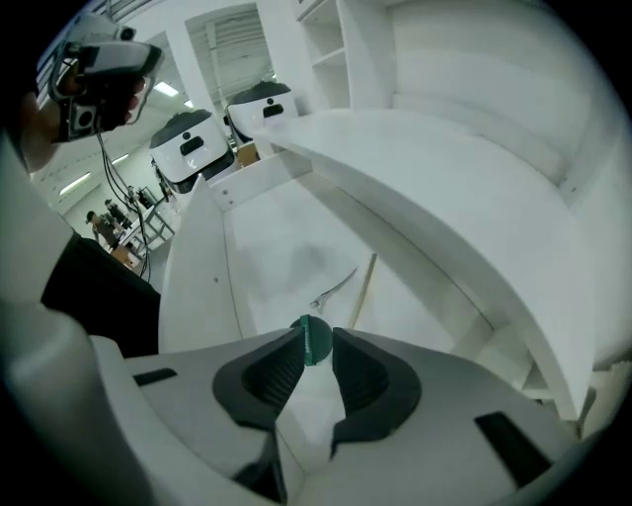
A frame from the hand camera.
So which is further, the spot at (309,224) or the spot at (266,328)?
The spot at (309,224) lies farther out.
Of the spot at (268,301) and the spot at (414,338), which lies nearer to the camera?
The spot at (414,338) is closest.
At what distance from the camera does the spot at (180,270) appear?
13.0 centimeters or so.
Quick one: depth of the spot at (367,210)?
The depth is 27.7 centimeters.
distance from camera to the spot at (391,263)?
Close to 20.5 centimeters.
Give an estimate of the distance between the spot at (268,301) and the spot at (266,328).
Approximately 3.8 centimeters.
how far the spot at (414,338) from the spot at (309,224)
Around 24.3 centimeters.
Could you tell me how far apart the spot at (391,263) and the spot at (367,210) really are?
That's roughly 12.4 centimeters.
